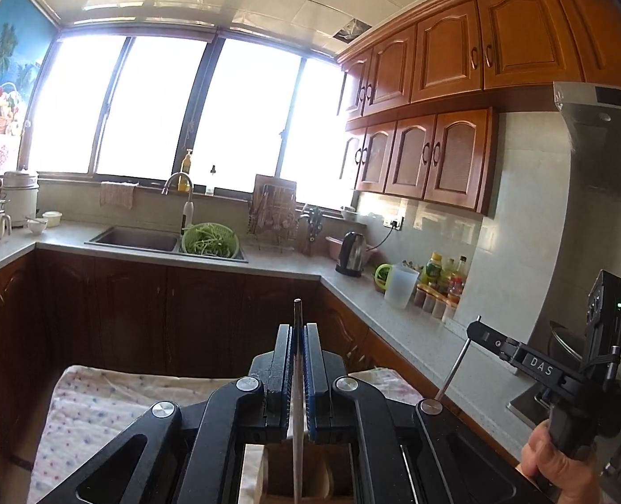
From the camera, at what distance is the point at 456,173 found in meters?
0.957

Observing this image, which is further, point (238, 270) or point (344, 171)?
point (344, 171)

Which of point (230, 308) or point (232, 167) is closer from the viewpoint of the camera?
point (230, 308)

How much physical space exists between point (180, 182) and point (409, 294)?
1378mm

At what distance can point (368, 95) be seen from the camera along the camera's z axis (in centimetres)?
136.0

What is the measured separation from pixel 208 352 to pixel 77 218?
1181 mm

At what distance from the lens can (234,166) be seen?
1.735 m

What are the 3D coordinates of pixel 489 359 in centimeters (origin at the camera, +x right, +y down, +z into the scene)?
(60.9, 35.2, 72.7)

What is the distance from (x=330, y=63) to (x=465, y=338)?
6.622 feet

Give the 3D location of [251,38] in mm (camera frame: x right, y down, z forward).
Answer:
(-394, -1555, 1505)

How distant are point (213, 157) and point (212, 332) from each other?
3.720 feet

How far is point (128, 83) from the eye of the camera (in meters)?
1.315

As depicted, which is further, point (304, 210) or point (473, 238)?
point (304, 210)

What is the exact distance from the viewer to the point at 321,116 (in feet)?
6.195

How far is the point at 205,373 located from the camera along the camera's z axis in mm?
1248

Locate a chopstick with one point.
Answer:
[296, 437]

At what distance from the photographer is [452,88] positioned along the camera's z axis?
2.699 feet

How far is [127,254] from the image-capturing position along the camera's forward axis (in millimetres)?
968
